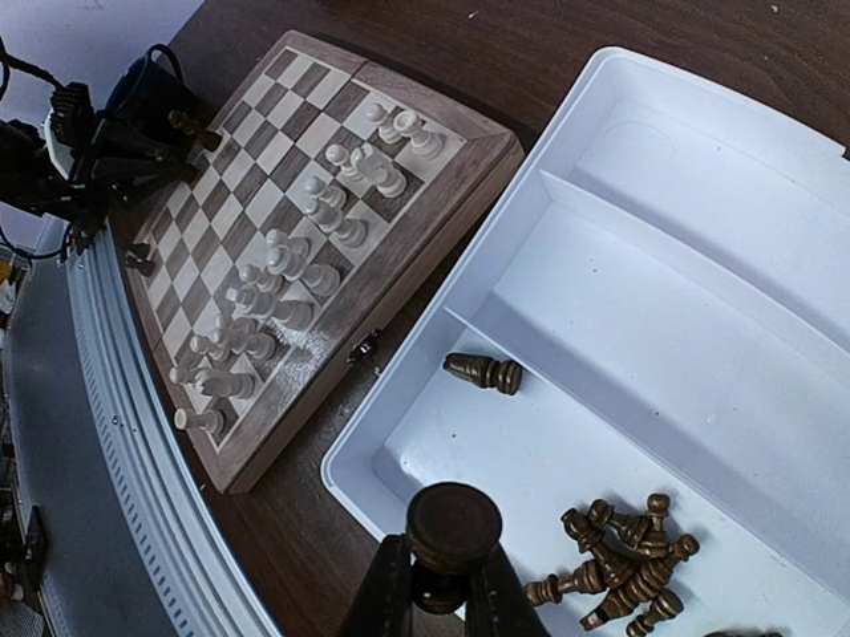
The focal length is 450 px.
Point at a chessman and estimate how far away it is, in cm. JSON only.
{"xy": [635, 580], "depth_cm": 15.8}
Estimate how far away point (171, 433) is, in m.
0.331
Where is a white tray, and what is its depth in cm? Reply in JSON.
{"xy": [659, 262], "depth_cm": 19.9}
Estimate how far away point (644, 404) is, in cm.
18.7
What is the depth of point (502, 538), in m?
0.201
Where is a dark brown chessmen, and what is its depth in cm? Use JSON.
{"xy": [485, 372], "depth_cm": 21.0}
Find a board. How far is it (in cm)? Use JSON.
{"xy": [306, 98], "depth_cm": 30.9}
